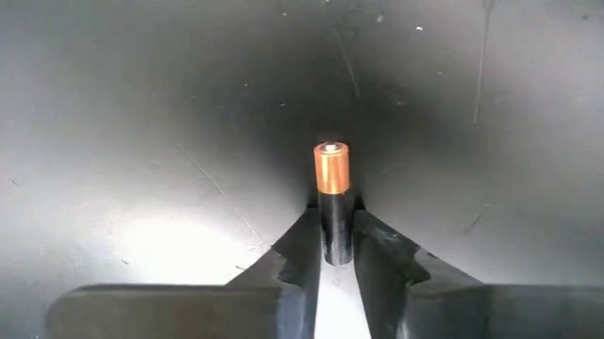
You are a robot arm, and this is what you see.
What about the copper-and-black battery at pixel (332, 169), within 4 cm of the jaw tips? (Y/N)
Y.

